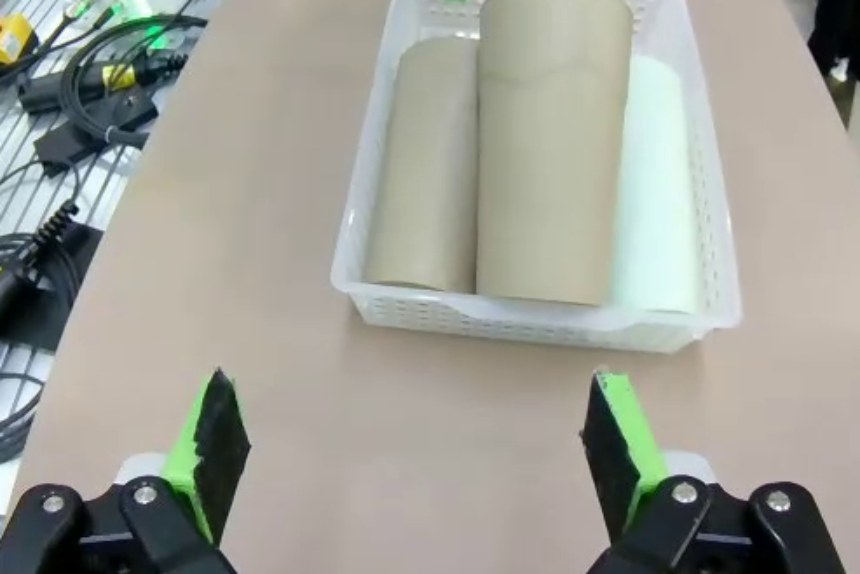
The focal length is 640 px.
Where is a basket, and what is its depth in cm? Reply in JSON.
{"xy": [590, 327], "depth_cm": 30.3}
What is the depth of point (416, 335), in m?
0.37
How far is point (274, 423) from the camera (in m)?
0.34
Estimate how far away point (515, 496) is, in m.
0.31
